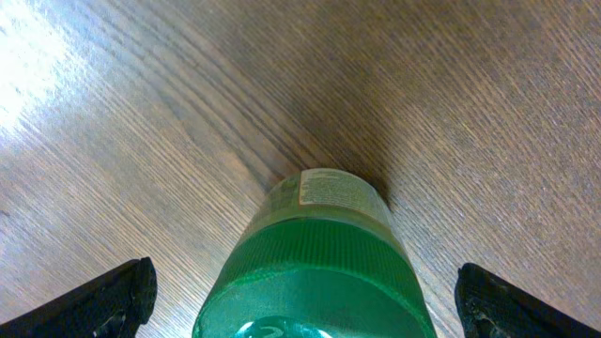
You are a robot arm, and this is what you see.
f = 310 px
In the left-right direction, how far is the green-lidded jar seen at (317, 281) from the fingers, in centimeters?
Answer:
Right 0.5 centimeters
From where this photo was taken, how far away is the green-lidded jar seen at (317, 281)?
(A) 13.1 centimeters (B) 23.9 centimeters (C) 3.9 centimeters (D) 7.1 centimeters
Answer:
D
